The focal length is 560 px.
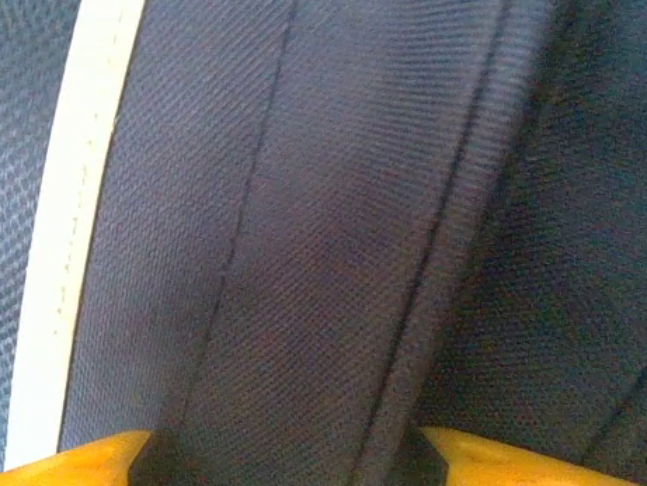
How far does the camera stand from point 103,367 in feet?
0.329

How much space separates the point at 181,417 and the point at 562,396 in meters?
0.066

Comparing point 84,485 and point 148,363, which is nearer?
point 84,485

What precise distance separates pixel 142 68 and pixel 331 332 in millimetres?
56

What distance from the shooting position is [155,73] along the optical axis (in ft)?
0.309

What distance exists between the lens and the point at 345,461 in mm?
89

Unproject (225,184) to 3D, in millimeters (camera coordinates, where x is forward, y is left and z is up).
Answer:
(93, 17, 10)

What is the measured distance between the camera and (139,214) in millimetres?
96

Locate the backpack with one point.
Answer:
[317, 191]

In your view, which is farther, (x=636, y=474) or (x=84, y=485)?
(x=636, y=474)

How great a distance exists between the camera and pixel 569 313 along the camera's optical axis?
96 millimetres

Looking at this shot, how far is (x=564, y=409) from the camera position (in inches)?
3.83

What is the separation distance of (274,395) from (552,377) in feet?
0.156

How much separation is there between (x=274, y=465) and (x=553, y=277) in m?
0.057

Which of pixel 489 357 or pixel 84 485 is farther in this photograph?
pixel 489 357

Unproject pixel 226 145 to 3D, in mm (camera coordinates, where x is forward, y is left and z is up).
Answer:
(93, 16, 16)

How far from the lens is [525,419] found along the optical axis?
3.84 inches

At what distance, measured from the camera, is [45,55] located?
9.3 centimetres
